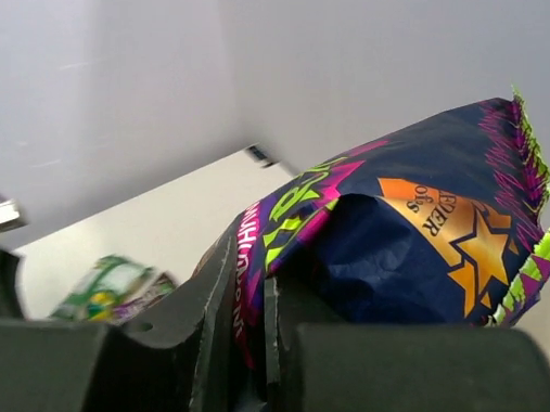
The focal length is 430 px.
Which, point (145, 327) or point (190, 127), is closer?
point (145, 327)

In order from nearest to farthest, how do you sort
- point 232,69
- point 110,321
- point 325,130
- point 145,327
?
point 145,327, point 110,321, point 325,130, point 232,69

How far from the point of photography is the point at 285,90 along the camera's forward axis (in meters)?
0.870

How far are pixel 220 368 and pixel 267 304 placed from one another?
1.8 centimetres

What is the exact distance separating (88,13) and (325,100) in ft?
1.630

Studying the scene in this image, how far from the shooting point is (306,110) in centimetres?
83.7

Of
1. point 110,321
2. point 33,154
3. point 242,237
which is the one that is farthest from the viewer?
point 33,154

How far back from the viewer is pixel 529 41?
40.7 cm

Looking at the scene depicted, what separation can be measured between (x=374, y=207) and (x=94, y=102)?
3.075 ft

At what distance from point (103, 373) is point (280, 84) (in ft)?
2.877

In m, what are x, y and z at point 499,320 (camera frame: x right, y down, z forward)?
(0.057, 0.029, 0.108)

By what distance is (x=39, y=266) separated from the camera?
898mm

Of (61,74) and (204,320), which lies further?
(61,74)

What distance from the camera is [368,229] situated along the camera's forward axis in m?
0.106

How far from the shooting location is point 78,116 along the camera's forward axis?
2.992 ft

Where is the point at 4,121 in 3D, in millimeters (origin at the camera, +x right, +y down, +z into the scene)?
(-545, -170, 842)

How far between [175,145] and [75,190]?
10.21 inches

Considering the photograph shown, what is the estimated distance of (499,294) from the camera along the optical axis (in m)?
0.108

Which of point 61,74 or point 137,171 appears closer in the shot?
point 61,74

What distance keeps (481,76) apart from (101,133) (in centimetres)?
79.3

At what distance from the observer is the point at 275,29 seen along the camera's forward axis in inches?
31.42

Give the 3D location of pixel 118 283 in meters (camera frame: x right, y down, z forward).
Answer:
(-0.288, 0.143, 0.781)

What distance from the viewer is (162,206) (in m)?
0.999
